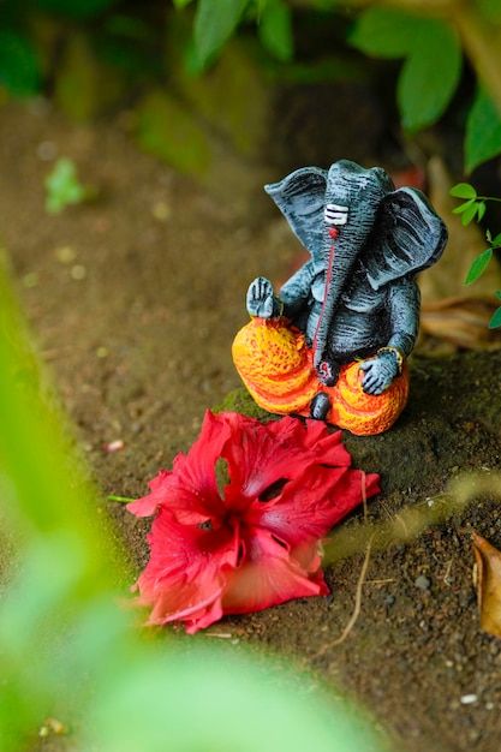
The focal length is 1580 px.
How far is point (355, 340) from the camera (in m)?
0.656
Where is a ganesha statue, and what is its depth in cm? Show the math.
Location: (343, 299)
Opposite edges: (314, 417), (374, 167)
Apparent span = sqrt((374 - 314)**2 + (417 - 167)**2) = 257 px
Real span ~ 10.6 cm
Distance = focal length * real span / apparent span = 1580 * 10.6 / 257 = 65.2 cm
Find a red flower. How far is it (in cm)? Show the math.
Location: (244, 519)
Opposite edges: (148, 622), (340, 433)
Apparent span = sqrt((340 - 148)**2 + (622 - 433)**2) = 269 px
Real span ~ 10.8 cm
Distance = focal length * real span / apparent span = 1580 * 10.8 / 269 = 63.4 cm
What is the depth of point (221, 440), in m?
0.633
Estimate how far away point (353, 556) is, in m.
0.636
